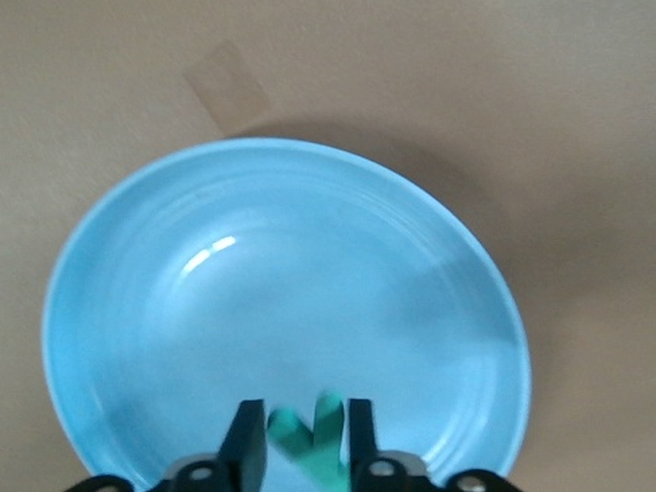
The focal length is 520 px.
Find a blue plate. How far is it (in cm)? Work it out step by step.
Location: (278, 270)
Edge pixels: (45, 318), (514, 306)
Span in pixels = sqrt((514 - 45)^2 + (318 - 306)^2) = 469 px
Real span ≈ 18.4 cm
Distance from the camera = focal length * real span / span in pixels = 520 * 18.4 / 469 = 20.4 cm
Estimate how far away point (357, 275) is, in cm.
21.1
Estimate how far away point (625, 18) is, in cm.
18.1
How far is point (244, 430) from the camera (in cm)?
14.2
